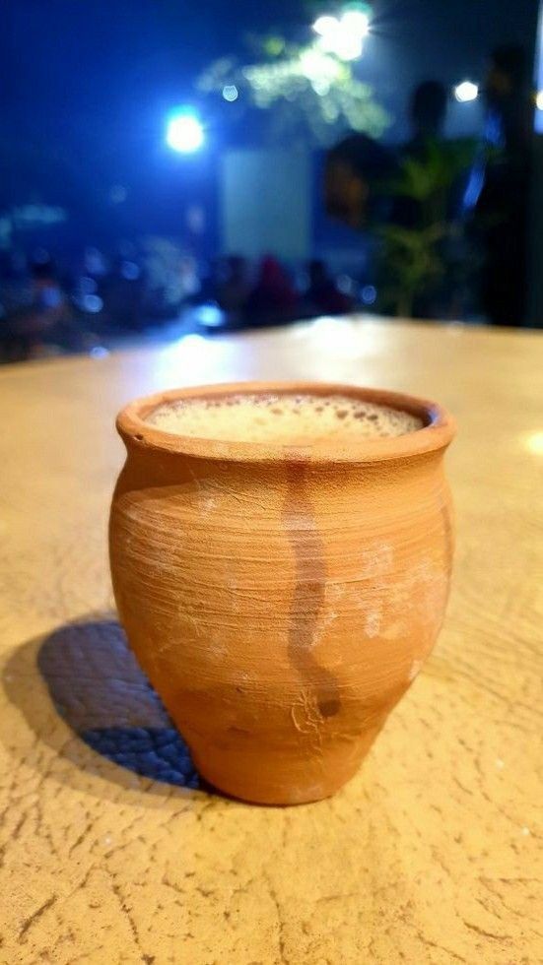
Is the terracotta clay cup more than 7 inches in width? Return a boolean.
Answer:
false
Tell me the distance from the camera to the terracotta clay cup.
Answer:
about 10.7 inches
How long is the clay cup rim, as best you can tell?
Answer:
about 2.8 inches
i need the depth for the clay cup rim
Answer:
about 10.6 inches
